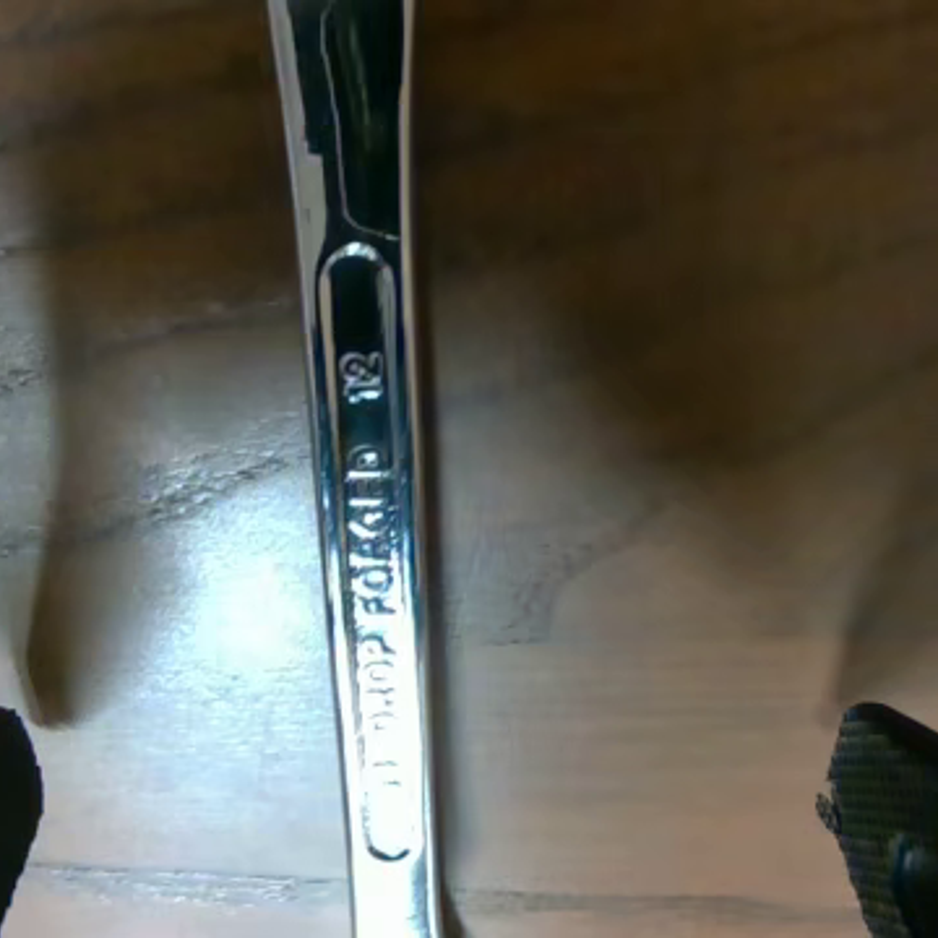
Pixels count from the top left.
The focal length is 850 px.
To line the gripper up with the silver wrench, it should move 0.006 m left and 0.071 m up.
